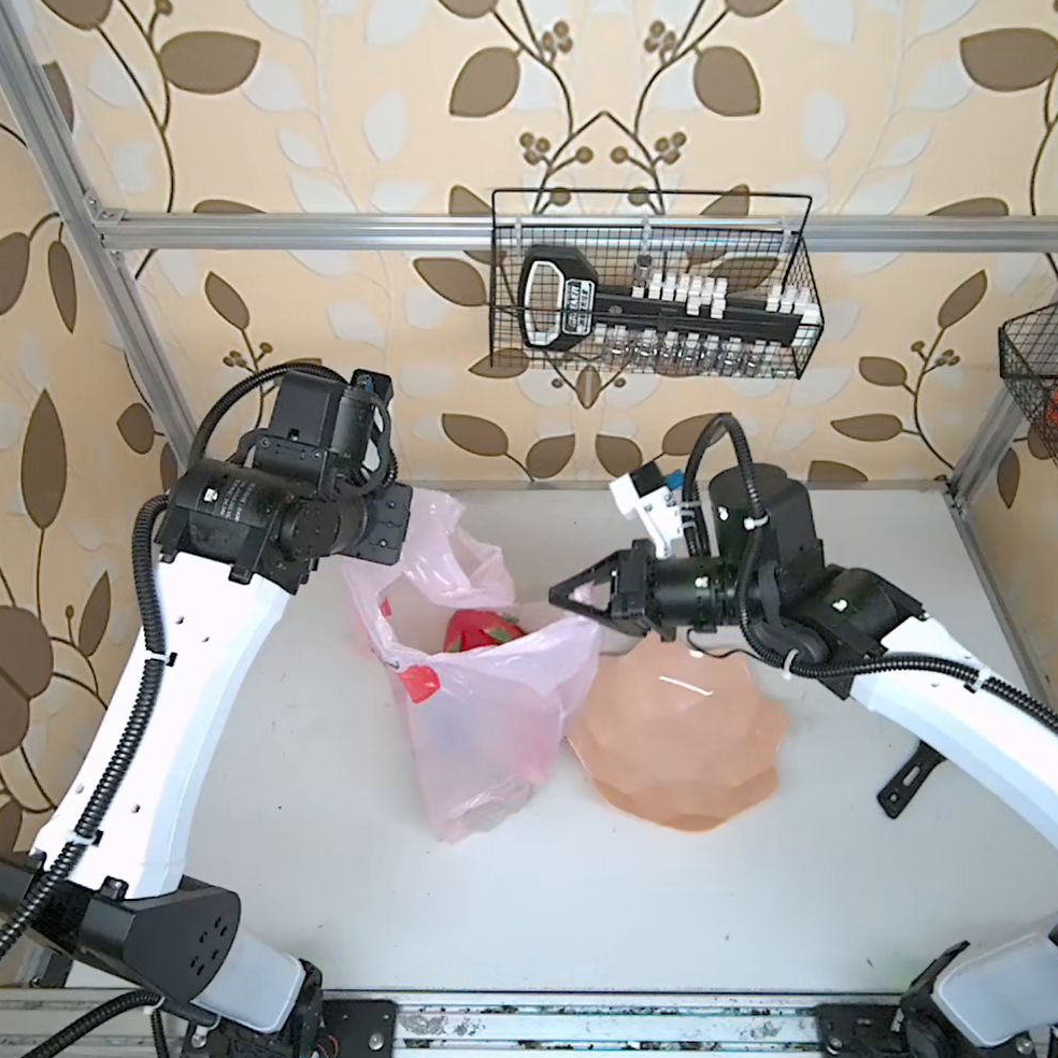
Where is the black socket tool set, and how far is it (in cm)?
(561, 299), 85.0 cm
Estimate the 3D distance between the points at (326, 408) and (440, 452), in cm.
72.3
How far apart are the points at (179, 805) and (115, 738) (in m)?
0.050
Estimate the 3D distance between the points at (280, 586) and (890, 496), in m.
1.015
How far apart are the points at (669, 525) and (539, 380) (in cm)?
51.8
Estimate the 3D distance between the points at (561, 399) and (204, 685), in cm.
80.6
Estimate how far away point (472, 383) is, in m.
1.123
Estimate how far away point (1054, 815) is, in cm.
45.6
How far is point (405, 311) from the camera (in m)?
1.030
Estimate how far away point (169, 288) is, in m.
1.010
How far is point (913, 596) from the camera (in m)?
0.546
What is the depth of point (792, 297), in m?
0.824
